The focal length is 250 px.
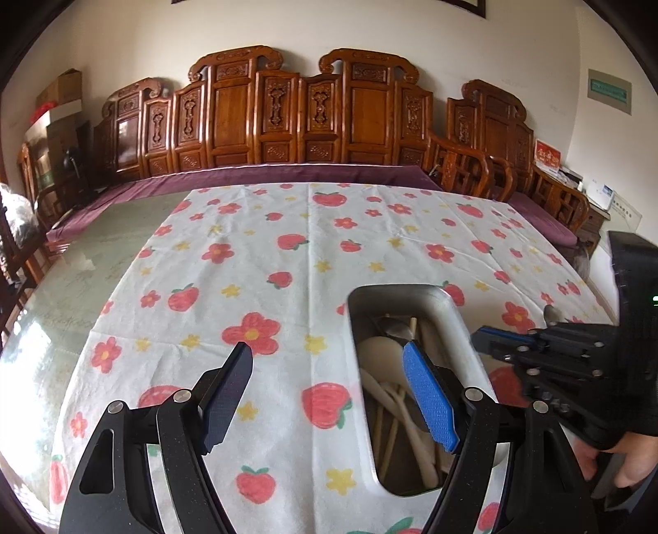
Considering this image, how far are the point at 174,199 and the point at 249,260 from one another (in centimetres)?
40.0

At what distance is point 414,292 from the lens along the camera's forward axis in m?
0.279

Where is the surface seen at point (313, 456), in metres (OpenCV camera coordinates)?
(-0.013, 0.155, 0.181)

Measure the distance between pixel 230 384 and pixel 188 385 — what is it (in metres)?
0.184

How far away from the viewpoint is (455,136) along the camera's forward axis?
1115 millimetres

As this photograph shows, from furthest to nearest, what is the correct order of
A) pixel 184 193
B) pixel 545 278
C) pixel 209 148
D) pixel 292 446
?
pixel 209 148 → pixel 184 193 → pixel 545 278 → pixel 292 446

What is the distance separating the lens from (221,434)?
2.90 inches

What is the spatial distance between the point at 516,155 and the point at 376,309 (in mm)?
1636

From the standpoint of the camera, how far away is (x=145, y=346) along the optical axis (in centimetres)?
24.6

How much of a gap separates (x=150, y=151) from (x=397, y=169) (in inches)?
54.11

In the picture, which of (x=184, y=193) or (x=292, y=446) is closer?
(x=292, y=446)

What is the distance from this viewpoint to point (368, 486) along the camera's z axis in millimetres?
158

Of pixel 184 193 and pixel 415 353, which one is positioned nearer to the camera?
pixel 415 353

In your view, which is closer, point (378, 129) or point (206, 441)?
point (206, 441)

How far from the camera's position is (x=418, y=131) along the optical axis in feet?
3.631

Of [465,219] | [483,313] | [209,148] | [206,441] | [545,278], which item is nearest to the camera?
[206,441]

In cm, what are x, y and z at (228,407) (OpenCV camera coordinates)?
(-3.9, 5.0, 8.4)

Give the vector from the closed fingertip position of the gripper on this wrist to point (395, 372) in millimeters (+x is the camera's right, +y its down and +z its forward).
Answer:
(66, 56, 98)

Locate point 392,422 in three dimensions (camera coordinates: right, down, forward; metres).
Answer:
(0.059, 0.133, 0.203)

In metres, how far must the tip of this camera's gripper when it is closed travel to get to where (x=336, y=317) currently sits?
0.175

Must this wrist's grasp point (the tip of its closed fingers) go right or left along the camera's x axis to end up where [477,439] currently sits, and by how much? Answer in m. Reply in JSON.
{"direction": "right", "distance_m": 0.044}

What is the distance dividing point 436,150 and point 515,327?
108.9cm

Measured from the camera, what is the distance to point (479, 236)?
1.593 ft

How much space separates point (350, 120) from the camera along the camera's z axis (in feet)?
3.543

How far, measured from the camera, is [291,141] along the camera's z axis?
1118 millimetres

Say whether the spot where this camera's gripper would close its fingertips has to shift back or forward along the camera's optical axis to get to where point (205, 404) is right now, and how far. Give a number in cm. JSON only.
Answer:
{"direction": "back", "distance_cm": 5.9}

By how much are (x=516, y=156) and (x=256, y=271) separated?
66.64 inches
